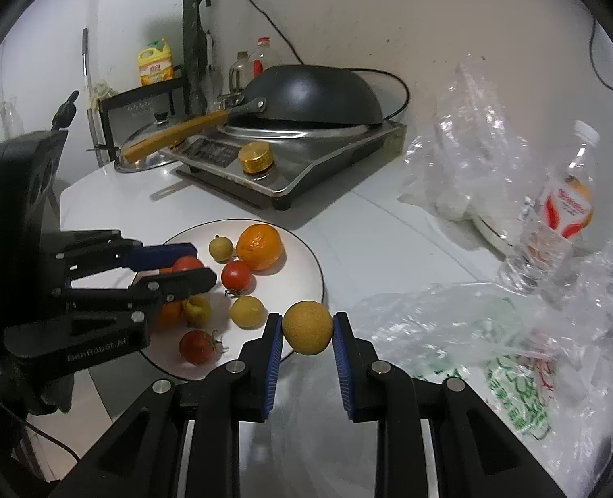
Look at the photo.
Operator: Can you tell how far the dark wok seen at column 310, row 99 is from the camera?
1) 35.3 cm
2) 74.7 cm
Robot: 1) 35.3 cm
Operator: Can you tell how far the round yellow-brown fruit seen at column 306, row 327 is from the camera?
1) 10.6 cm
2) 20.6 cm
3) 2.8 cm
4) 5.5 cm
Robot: 1) 10.6 cm
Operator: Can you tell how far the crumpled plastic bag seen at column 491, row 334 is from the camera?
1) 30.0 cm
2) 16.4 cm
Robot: 2) 16.4 cm
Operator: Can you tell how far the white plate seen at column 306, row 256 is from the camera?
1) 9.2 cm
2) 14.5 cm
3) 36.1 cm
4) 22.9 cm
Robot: 4) 22.9 cm
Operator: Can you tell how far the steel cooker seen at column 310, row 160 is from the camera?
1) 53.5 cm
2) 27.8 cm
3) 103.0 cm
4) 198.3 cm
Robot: 2) 27.8 cm
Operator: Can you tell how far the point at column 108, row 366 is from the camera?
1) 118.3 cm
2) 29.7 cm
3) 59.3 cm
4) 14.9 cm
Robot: 4) 14.9 cm
